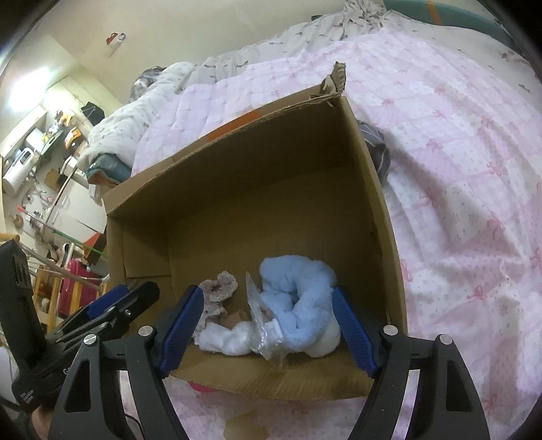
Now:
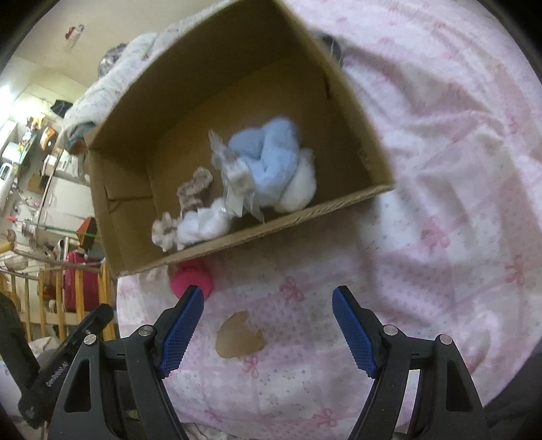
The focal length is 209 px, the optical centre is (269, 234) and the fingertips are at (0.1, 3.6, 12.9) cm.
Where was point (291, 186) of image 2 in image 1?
[318, 342]
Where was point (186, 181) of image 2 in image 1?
[209, 278]
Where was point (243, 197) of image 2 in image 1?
[273, 351]
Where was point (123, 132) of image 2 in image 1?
[147, 209]
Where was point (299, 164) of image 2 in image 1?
[329, 321]
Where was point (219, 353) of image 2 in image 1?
[225, 435]
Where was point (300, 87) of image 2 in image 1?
[344, 214]
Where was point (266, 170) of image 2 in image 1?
[298, 329]
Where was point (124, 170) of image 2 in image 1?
[144, 245]
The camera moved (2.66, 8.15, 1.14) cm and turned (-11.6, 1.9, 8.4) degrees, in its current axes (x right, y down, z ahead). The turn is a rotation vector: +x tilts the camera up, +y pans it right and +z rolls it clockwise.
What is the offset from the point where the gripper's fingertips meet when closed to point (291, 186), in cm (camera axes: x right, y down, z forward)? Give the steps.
Same point in image 1: (318, 342)
Lens distortion: too large to triangulate
Estimated depth ≈ 14.6 cm
Right of the camera = (x - centre x) × depth / focal length = (291 - 269) × 14.6 / 209 = 1.5 cm
Down from the camera = (y - centre y) × depth / focal length = (186 - 234) × 14.6 / 209 = -3.4 cm
From the fingertips = (right, down, depth) - fingertips = (1.5, -3.4, 14.6) - (0.1, 3.6, 12.9) = (1.4, -7.0, 1.7) cm
If I closed now, would that point be between the fingertips? no
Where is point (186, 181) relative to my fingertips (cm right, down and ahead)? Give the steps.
Same point in image 1: (209, 278)
Lens distortion: too large to triangulate
Estimated depth ≈ 24.5 cm
Right of the camera ≈ -10.6 cm
Down from the camera ≈ -6.8 cm
From the fingertips = (right, down, depth) - fingertips = (-10.6, -6.8, 24.5) - (0.1, 3.6, 12.9) = (-10.7, -10.4, 11.6) cm
If I closed now, would that point be between the fingertips? no
